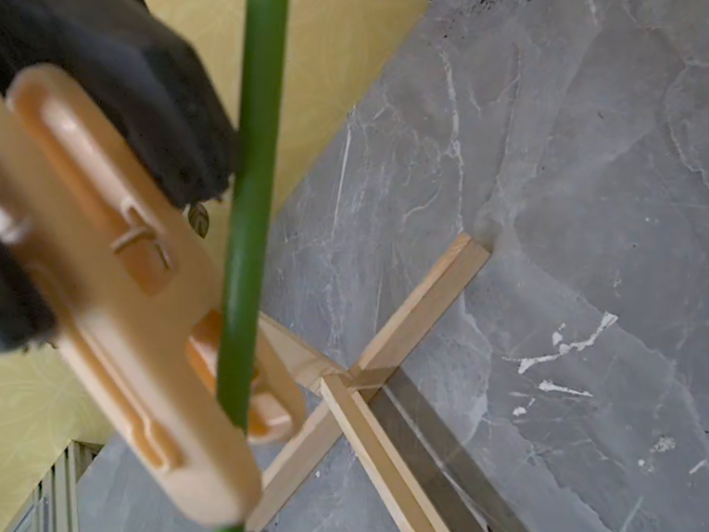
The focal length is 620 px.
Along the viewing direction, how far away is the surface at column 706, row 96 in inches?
16.7
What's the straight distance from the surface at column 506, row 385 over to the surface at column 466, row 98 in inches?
9.9
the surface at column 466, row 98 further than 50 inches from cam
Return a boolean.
false
